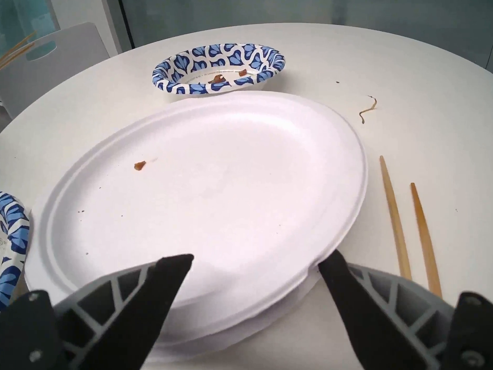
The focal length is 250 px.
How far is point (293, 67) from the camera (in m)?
0.418
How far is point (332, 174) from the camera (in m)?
0.174
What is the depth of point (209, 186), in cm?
21.0
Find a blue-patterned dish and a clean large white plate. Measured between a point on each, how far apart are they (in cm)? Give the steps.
Blue-patterned dish: pixel (187, 72), depth ≈ 38.8 cm
Clean large white plate: pixel (252, 180), depth ≈ 20.7 cm
Difference in the image plane ≈ 20.4 cm
Depth difference = 38.8 - 20.7 = 18.1 cm
Distance = sqrt(difference in the image plane^2 + depth difference^2) = sqrt(20.4^2 + 18.1^2) = 27.3 cm
